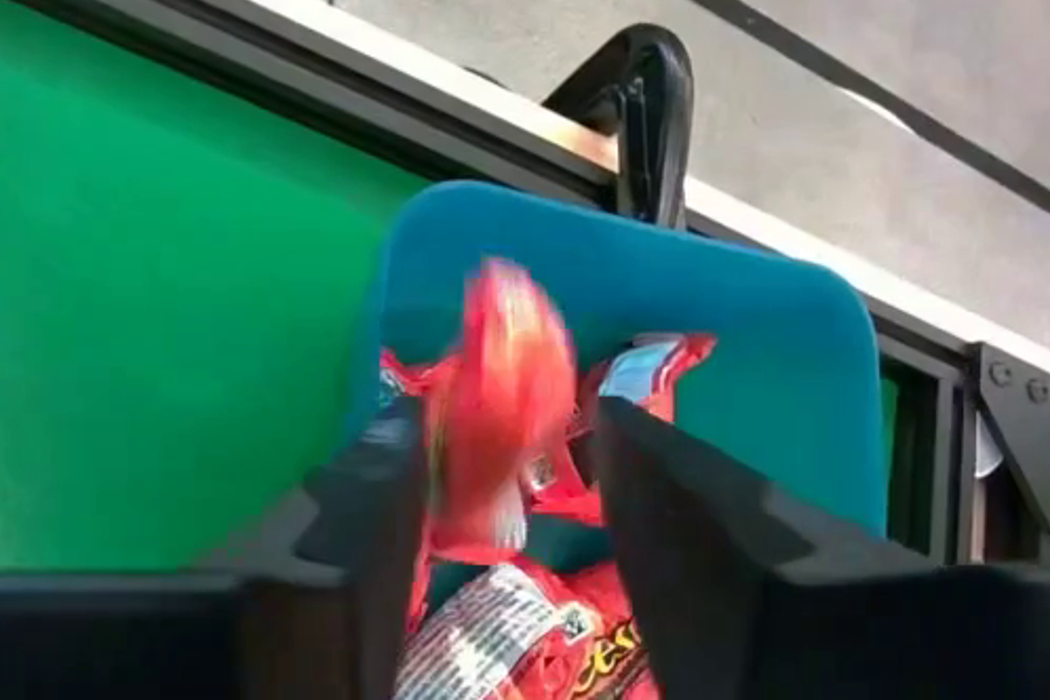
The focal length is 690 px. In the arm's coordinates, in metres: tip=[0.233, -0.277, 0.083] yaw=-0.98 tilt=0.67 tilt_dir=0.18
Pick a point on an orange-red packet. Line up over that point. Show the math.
Orange-red packet: at (496, 424)
Going straight down, the gripper lands at: (500, 442)
Gap right in the image ≈ -0.001 m
Gap up in the image ≈ 0.003 m
Image right, in the arm's axes = (cos(yaw), sin(yaw)) = (cos(-0.98), sin(-0.98)) = (0.557, -0.830)
Image up, in the arm's axes = (-sin(yaw), cos(yaw)) = (0.830, 0.557)
Move = gap right × image right + gap up × image up = -0.001 × (0.557, -0.830) + 0.003 × (0.830, 0.557) = (0.002, 0.003) m
Target = tip + move = (0.233, -0.277) + (0.002, 0.003) = (0.235, -0.274) m
Length of the move = √(0.002² + 0.003²) = 0.004 m
Lined up before the move (within 0.02 m)? 0.004 < 0.02, so yes
